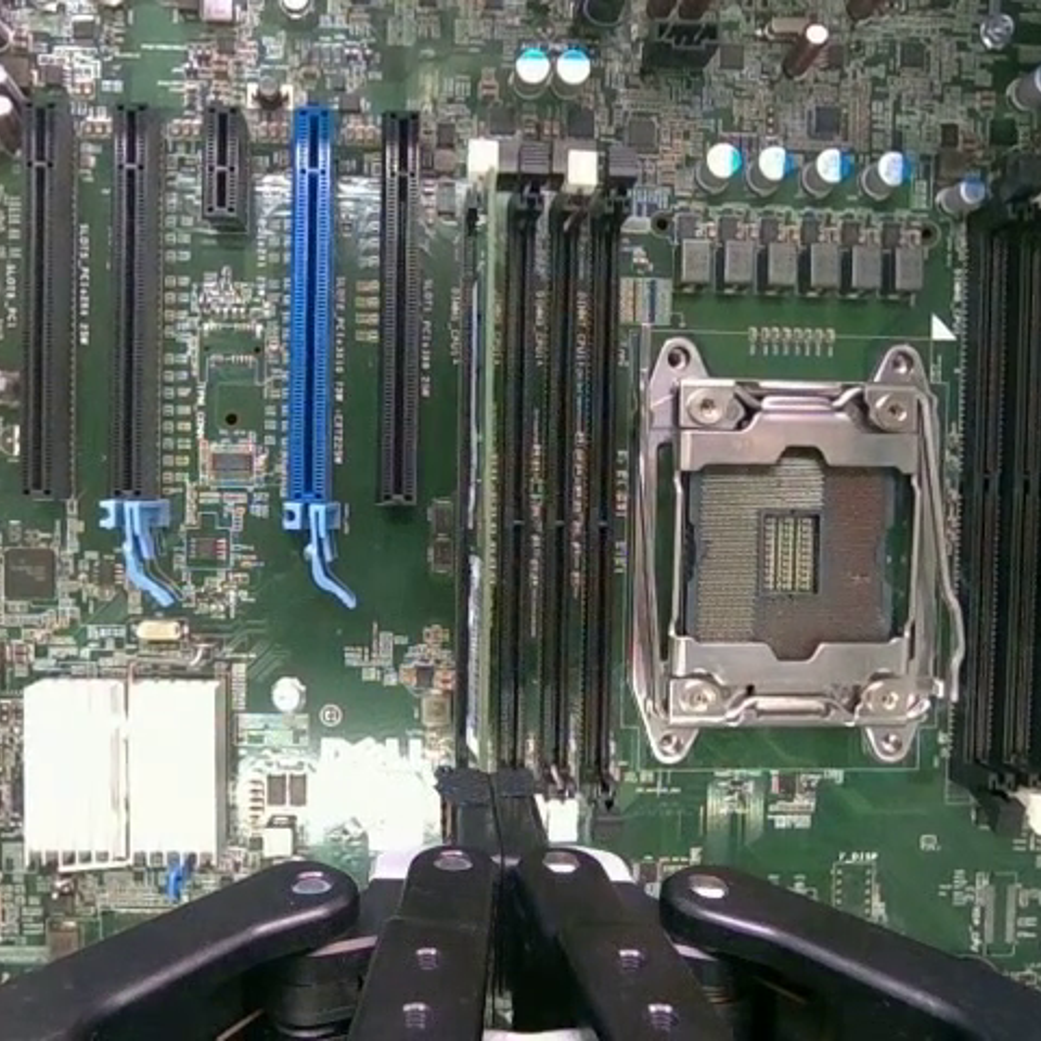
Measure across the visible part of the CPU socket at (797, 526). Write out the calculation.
Actual size ≈ 8.3 cm
Edges: (797, 382), (797, 725)
Apparent size = 725 − 382 = 343 px
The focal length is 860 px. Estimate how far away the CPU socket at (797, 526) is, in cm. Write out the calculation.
Distance = focal length × actual size ÷ apparent size = 860 × 8.3 ÷ 343 = 20.8 cm
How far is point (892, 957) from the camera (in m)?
0.087
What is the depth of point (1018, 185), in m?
0.193
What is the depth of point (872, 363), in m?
0.209
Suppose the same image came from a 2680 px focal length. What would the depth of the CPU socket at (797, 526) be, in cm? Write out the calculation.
Distance = focal length × actual size ÷ apparent size = 2680 × 8.3 ÷ 343 = 64.9 cm
